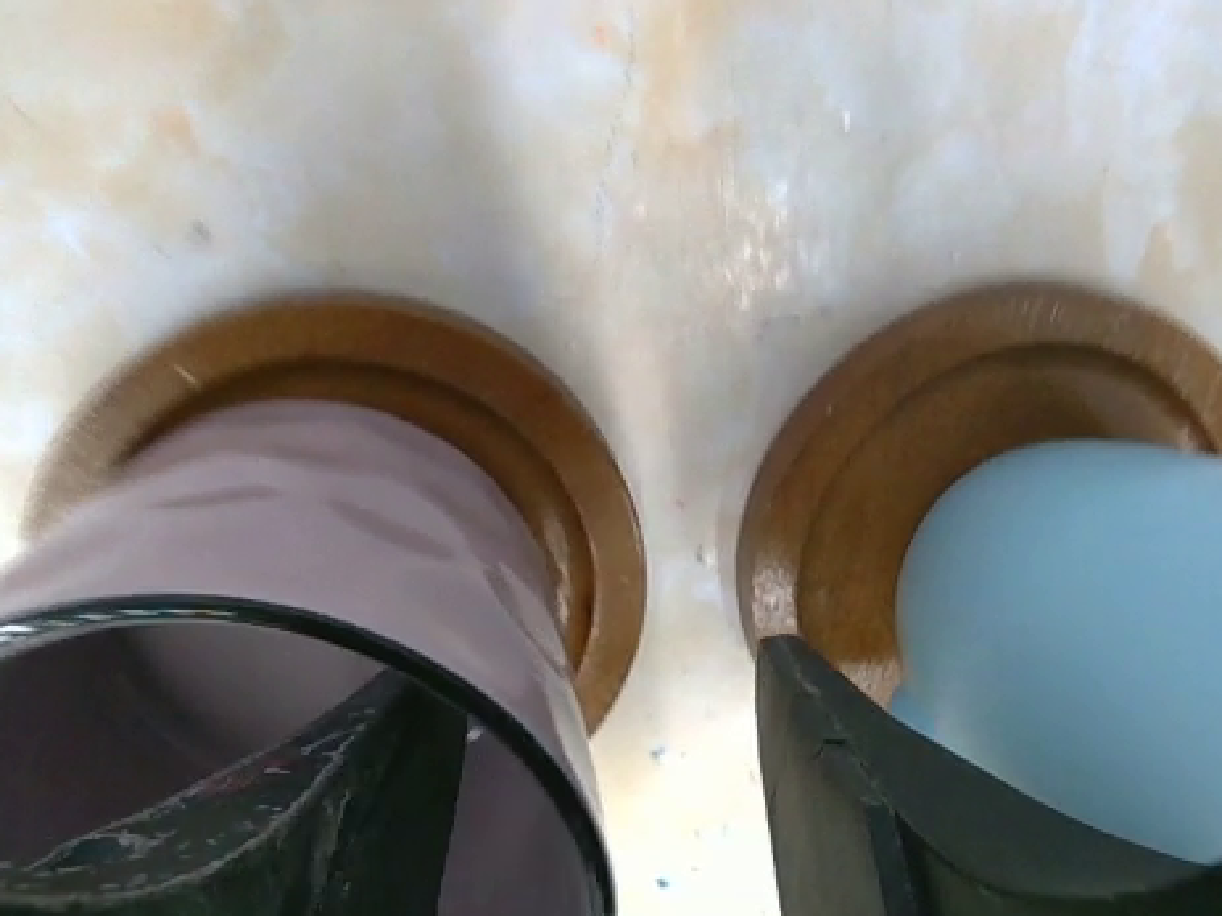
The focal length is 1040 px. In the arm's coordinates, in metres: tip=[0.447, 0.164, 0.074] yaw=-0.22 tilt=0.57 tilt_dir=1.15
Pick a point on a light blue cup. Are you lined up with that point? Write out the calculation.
Light blue cup: at (1141, 634)
Spot straight below the gripper: (585, 545)
Gap right in the picture ~ 0.064 m
Gap up in the picture ~ 0.011 m, ignoring height (the point only appears below the landing spot because of the viewpoint)
Picture right, in the arm's axes = (cos(yaw), sin(yaw)) = (cos(-0.22), sin(-0.22)) = (0.976, -0.218)
Picture up, in the arm's axes = (-sin(yaw), cos(yaw)) = (0.218, 0.976)
Move = gap right * picture right + gap up * picture up = 0.064 * (0.976, -0.218) + 0.011 * (0.218, 0.976) = (0.065, -0.003) m
Goal = tip + move = (0.447, 0.164) + (0.065, -0.003) = (0.512, 0.161) m
Distance to move = sqrt(0.065**2 + (-0.003)**2) = 0.065 m
Lined up (within 0.02 m)? 0.065 >= 0.02, so no
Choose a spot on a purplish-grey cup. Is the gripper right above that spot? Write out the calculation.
Purplish-grey cup: at (294, 555)
Spot straight below the gripper: (585, 545)
Gap right in the picture ~ -0.036 m
Gap up in the picture ~ 0.028 m
Picture right, in the arm's axes = (cos(yaw), sin(yaw)) = (cos(-0.22), sin(-0.22)) = (0.976, -0.218)
Picture up, in the arm's axes = (-sin(yaw), cos(yaw)) = (0.218, 0.976)
Move = gap right * picture right + gap up * picture up = -0.036 * (0.976, -0.218) + 0.028 * (0.218, 0.976) = (-0.029, 0.035) m
Goal = tip + move = (0.447, 0.164) + (-0.029, 0.035) = (0.418, 0.199) m
Distance to move = sqrt((-0.029)**2 + 0.035**2) = 0.045 m
Lined up (within 0.02 m)? 0.045 >= 0.02, so no
